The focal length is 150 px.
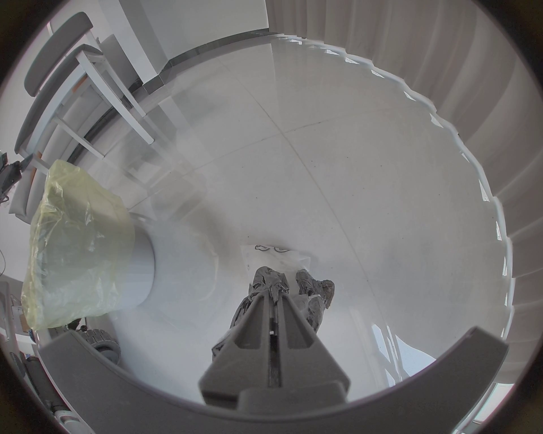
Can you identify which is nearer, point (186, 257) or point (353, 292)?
point (353, 292)

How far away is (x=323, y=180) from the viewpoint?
280 mm

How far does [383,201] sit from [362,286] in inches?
6.80

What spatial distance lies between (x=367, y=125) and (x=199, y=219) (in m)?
0.49

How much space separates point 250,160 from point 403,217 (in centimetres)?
35.1

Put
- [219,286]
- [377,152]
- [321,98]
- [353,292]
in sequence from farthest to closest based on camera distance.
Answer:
[321,98]
[377,152]
[219,286]
[353,292]

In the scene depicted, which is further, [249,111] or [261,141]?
[249,111]

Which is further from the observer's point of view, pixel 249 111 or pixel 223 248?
pixel 249 111

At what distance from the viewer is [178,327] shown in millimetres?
215

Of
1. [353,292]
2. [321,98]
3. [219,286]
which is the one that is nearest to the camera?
[353,292]

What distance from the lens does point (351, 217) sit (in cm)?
25.1

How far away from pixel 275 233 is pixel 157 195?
1.056 feet

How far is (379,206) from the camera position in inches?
9.88

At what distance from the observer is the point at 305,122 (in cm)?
34.0

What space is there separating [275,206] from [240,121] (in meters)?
0.29

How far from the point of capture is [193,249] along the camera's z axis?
26.4 centimetres

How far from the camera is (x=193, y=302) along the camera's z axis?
9.10 inches

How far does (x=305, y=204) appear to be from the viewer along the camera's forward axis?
269 millimetres

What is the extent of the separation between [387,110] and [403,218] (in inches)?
15.68

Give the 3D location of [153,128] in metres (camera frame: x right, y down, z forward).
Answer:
(-0.487, -0.368, 0.443)

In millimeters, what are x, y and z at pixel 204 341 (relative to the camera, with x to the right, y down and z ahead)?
(-124, 231, 204)

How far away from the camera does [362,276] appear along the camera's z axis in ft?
0.71

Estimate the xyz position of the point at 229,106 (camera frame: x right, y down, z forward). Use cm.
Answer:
(-14.0, -37.0, 40.5)
